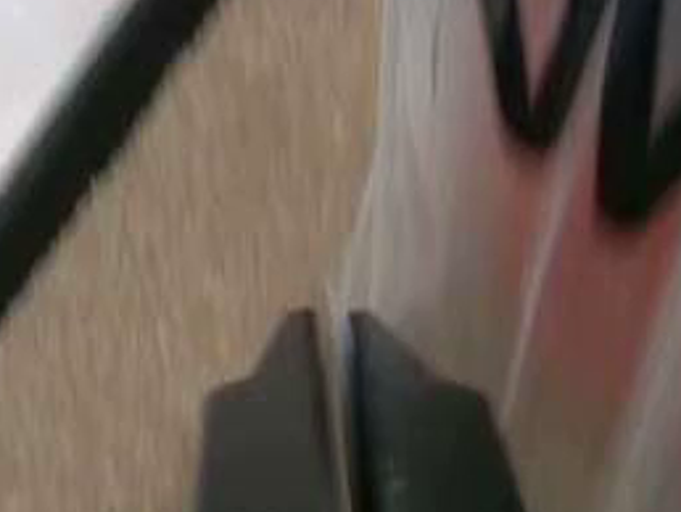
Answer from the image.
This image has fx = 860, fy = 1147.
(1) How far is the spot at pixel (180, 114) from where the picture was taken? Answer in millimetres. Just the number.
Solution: 477
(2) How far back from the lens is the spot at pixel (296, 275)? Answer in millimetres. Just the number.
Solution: 433
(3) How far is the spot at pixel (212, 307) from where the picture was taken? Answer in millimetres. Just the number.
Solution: 441
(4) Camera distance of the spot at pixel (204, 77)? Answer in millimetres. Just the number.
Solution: 481
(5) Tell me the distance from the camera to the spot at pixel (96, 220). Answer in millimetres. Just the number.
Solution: 475
